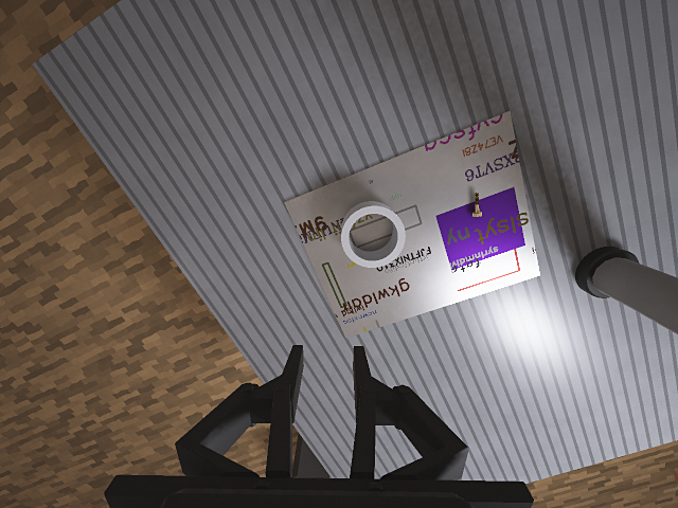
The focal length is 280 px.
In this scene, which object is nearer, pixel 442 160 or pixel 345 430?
pixel 442 160

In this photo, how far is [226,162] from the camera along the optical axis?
45.5cm

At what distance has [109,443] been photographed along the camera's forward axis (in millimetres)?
1776

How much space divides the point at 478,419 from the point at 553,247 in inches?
15.82

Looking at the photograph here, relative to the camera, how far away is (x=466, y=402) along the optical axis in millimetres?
606

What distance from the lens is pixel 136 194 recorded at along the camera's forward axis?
474 mm

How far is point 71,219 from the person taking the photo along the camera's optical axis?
130.9 cm

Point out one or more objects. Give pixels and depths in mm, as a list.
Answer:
- bolt [477, 206]: 459 mm

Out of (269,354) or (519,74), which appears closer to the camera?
(519,74)

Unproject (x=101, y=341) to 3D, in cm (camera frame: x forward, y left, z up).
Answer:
(152.6, 127.8, -46.9)

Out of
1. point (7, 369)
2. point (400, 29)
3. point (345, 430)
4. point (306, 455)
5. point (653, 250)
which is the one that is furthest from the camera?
point (7, 369)

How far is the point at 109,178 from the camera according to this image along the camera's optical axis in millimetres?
1246

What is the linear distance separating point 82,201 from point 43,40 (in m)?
0.611

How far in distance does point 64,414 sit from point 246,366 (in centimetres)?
119.4

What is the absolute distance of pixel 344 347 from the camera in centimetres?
56.6

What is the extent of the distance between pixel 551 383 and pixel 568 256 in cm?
28.1

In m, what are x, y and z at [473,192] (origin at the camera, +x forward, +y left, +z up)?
(0.461, -0.217, 0.101)

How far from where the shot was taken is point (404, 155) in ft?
1.458
